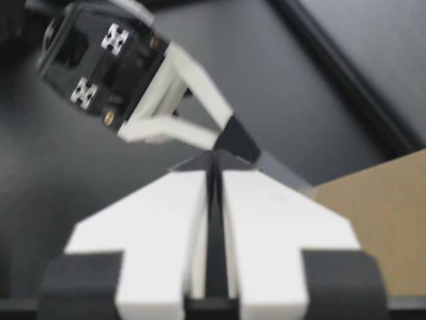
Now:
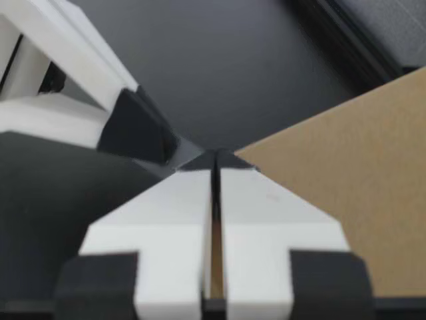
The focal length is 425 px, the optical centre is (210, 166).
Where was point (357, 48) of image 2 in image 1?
[393, 130]
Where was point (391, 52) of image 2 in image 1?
[419, 135]
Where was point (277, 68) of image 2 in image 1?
[332, 141]
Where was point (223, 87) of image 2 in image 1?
[290, 152]
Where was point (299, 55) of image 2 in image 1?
[349, 133]
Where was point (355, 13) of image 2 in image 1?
[392, 105]
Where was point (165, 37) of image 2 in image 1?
[248, 114]
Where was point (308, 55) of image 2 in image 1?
[355, 133]
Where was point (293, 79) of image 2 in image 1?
[343, 150]
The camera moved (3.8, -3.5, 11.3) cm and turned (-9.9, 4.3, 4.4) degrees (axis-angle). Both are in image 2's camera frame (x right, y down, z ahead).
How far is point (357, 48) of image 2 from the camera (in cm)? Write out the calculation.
In image 1: (393, 130)
Lens distortion: small
Without the rotation = (393, 130) rotated by (9.9, -4.3, -4.4) degrees = (355, 43)
Disparity in y = 43 - 48 = -5 px, too small to triangulate
Depth by eye ~ 33.0 cm
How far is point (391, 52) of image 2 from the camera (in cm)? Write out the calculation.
In image 1: (419, 135)
Lens distortion: small
Without the rotation = (419, 135) rotated by (9.9, -4.3, -4.4) degrees = (381, 47)
Disparity in x = 381 - 391 = -10 px
Pixels from centre = 381 - 210 = 171 px
Depth = (focal length * move right - pixels from centre * move ahead) / disparity = (425 * 3.8 - 171 * 11.3) / (-10) = (1615 - 1932.3) / (-10) = -317.3 / (-10) = 31.7 cm
